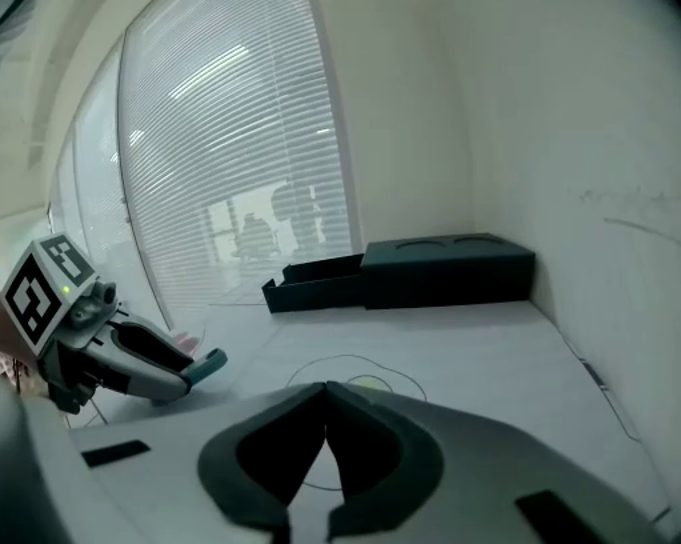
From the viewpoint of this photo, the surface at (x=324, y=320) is 0.275 metres away.
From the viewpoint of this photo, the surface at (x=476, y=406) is 0.115 metres away.
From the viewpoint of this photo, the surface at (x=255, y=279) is 0.537 metres away.
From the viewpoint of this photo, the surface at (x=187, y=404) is 0.148 metres away.
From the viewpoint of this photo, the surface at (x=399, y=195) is 0.451 metres away.
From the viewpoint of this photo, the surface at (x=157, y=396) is 0.116 metres away.
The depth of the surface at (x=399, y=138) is 0.410 metres.
